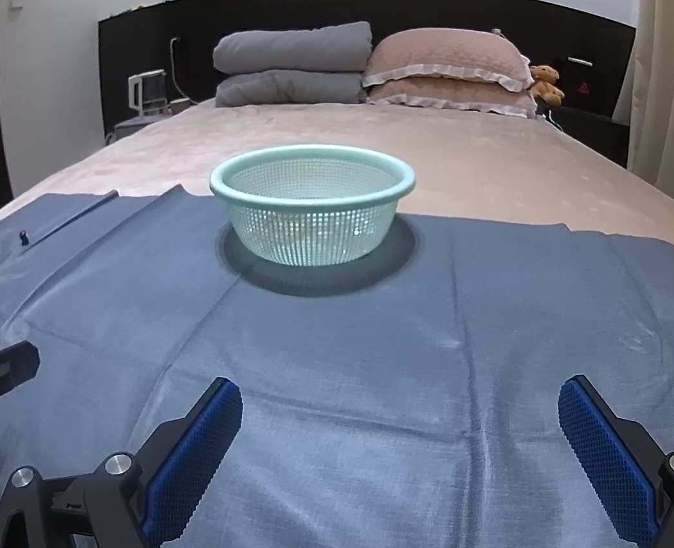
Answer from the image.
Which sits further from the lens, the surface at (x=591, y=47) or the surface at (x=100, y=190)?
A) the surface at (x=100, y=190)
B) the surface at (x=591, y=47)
B
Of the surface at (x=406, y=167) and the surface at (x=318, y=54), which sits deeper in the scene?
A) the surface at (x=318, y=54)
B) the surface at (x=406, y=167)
A
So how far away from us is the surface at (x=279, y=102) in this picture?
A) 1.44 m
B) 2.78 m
A
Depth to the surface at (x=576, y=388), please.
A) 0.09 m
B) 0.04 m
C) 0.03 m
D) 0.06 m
A
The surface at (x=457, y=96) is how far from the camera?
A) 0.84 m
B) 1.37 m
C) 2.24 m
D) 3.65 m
B
